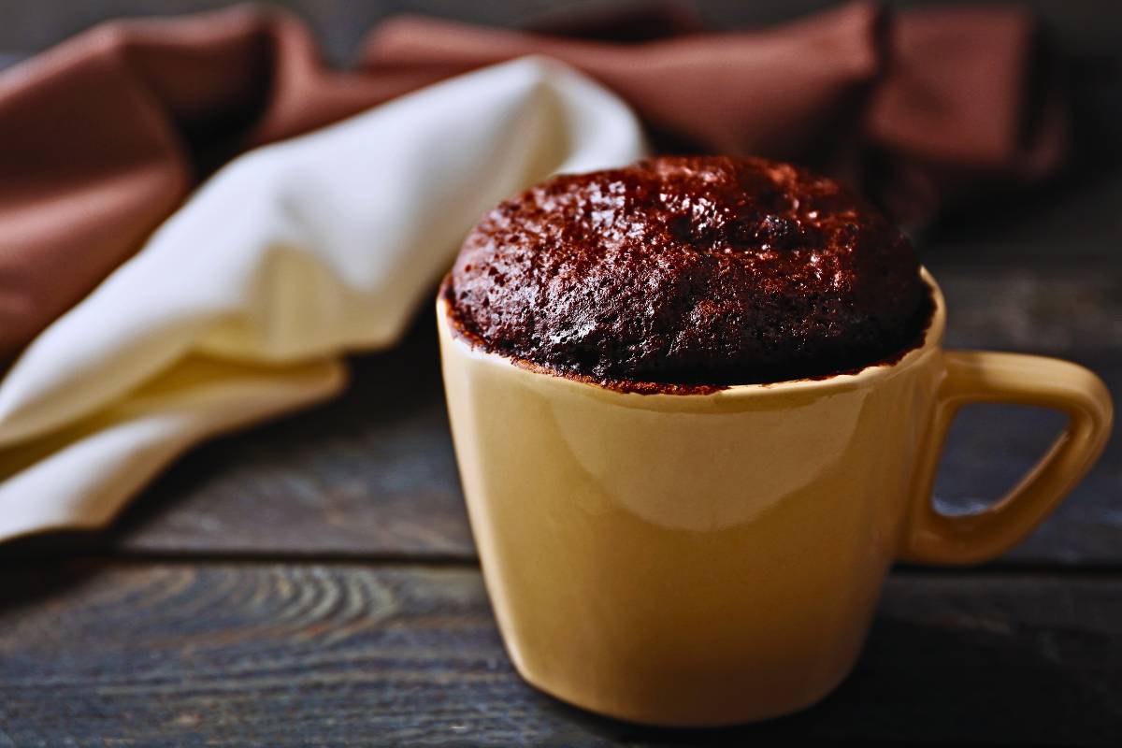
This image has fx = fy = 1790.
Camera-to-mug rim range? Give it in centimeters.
Along the camera's viewing axis, the mug rim is 29.2 centimetres out.
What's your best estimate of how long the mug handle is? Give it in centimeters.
The longest side of the mug handle is approximately 4.4 centimetres.
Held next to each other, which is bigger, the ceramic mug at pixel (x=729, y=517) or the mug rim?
Judging true size, the larger of the ceramic mug at pixel (x=729, y=517) and the mug rim is the ceramic mug.
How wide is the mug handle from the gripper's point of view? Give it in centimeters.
For the mug handle, the width is 2.9 centimetres.
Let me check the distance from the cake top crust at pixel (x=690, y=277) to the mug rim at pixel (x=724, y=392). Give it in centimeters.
The 3D distance between the cake top crust at pixel (x=690, y=277) and the mug rim at pixel (x=724, y=392) comes to 2.3 centimetres.
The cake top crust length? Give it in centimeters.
The object referred to as the cake top crust is roughly 8.1 centimetres long.
